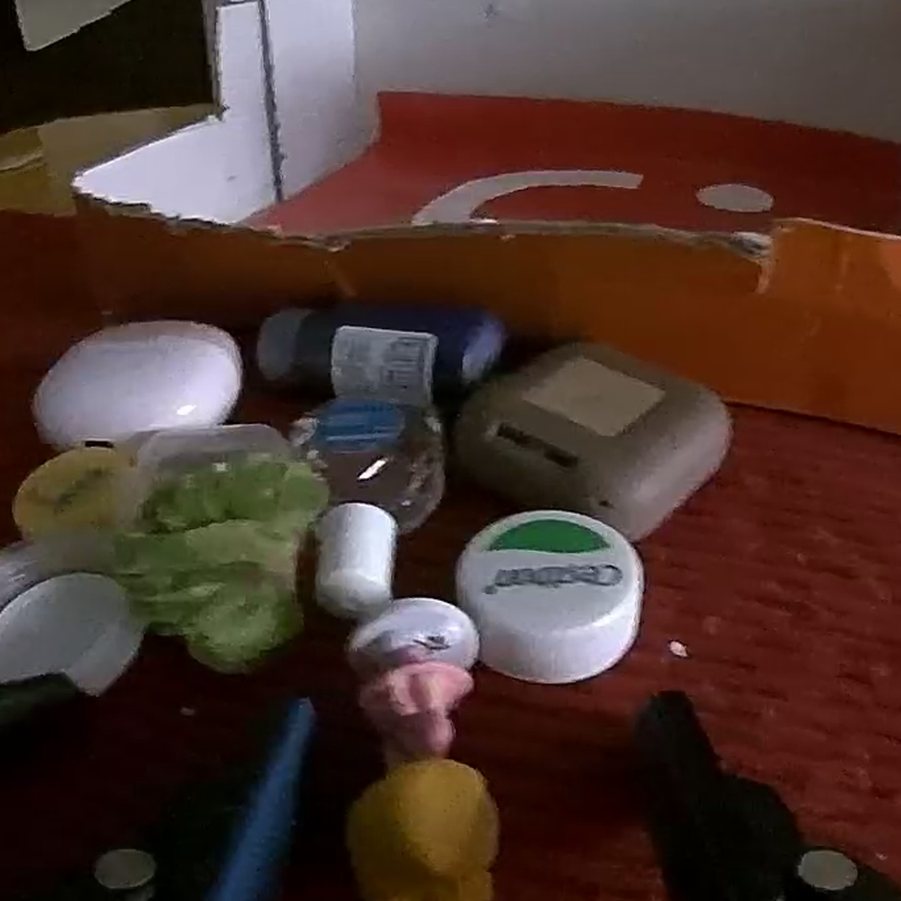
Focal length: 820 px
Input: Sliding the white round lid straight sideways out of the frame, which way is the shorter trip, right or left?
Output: Left
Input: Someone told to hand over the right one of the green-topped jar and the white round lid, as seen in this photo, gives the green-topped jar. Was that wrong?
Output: No
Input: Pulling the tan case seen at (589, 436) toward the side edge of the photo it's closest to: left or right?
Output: Right
